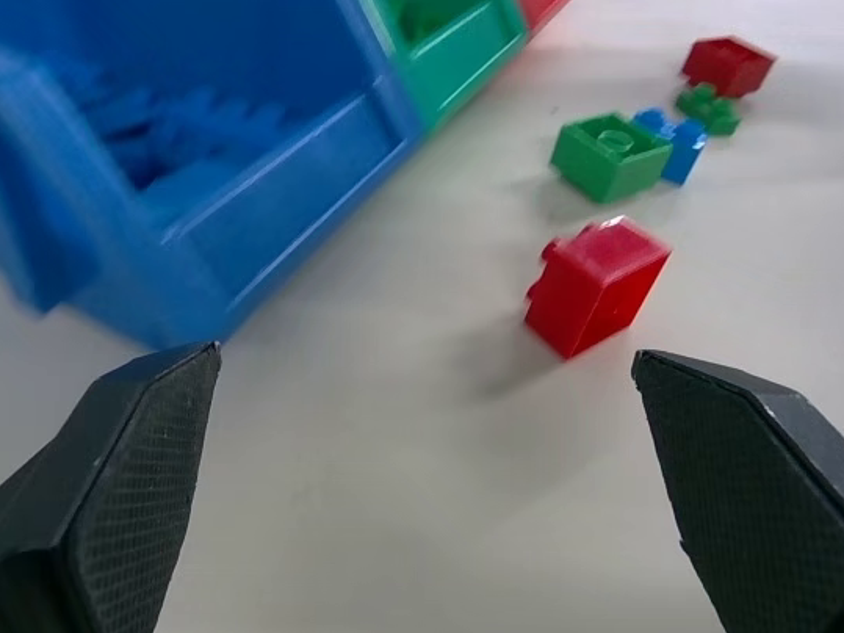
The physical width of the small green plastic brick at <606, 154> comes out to forty-five millimetres.
